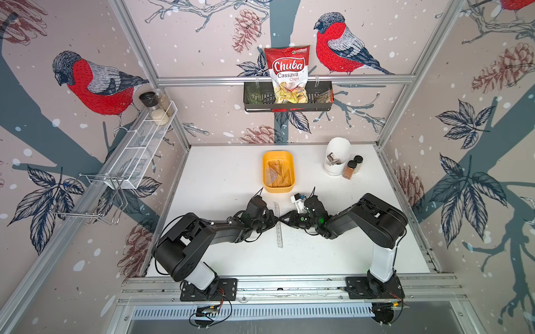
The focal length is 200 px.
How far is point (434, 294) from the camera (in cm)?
74.0
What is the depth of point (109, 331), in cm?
68.2
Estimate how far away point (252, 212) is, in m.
0.717
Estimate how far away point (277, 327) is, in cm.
68.6
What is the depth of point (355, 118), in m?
1.164
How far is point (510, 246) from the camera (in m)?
0.590
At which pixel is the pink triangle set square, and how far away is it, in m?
(284, 176), 1.077 m
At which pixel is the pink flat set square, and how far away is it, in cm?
(271, 174), 107.9 cm
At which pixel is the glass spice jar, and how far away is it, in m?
(164, 100), 0.864 m
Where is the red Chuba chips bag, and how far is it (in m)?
(288, 66), 0.816 m
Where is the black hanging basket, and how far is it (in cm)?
(257, 96), 91.8 cm
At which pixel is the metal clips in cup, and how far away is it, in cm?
(331, 160), 104.7 cm
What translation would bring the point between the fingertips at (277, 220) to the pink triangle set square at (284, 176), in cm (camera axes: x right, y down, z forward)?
3.6, -18.7, 17.0
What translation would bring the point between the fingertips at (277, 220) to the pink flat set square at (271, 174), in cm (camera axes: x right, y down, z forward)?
-3.1, -19.3, 17.2
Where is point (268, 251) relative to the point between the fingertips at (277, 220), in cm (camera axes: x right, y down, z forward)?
-4.0, 10.3, -7.7
